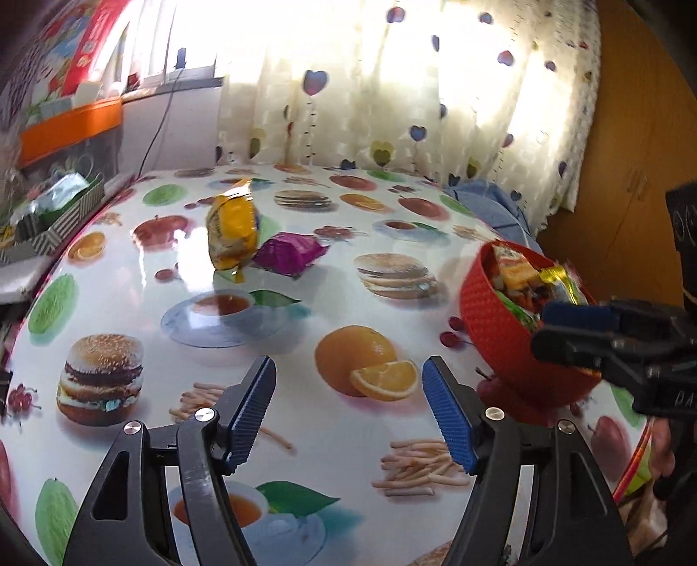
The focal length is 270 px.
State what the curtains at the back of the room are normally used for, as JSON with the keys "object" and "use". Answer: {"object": "curtains", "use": "covering a window to block light and give privacy"}
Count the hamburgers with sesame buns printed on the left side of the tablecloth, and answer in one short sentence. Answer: There is one hamburger printed there.
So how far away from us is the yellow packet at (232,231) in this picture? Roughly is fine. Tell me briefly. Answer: Roughly 196 mm.
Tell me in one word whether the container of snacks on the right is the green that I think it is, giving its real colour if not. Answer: Red
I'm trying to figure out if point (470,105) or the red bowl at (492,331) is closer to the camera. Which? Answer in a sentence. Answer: The red bowl at (492,331) sits closer.
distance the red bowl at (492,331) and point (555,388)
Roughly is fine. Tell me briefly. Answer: approx 81 mm
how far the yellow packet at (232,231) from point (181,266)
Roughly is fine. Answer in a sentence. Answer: My estimate is 95 mm.
